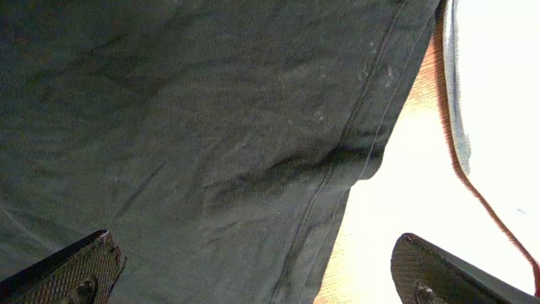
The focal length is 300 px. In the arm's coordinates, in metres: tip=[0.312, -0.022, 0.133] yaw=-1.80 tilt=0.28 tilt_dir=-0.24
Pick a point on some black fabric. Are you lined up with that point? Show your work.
Black fabric: pixel (184, 97)
Going straight down, the gripper lands at: (254, 155)
Error right in the image ~ -0.055 m
Error up in the image ~ 0.045 m
Image right, in the arm's axes = (cos(yaw), sin(yaw)) = (cos(-1.80), sin(-1.80)) = (-0.227, -0.974)
Image up, in the arm's axes = (-sin(yaw), cos(yaw)) = (0.974, -0.227)
Move = error right * image right + error up * image up = -0.055 * (-0.227, -0.974) + 0.045 * (0.974, -0.227) = (0.056, 0.043) m
Target = tip + move = (0.312, -0.022) + (0.056, 0.043) = (0.368, 0.021) m
Length of the move = sqrt(0.056**2 + 0.043**2) = 0.071 m
Lined up (within 0.02 m)? 0.071 >= 0.02, so no
